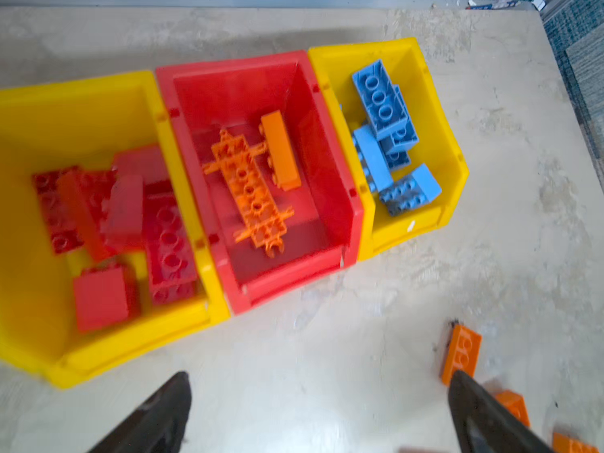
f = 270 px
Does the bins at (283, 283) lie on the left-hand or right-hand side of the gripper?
Left.
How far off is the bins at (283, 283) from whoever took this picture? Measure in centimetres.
23.4 centimetres.
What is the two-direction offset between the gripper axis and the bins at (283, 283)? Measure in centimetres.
3.2 centimetres to the left / 5.7 centimetres down.
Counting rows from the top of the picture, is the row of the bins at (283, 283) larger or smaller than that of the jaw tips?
Smaller.
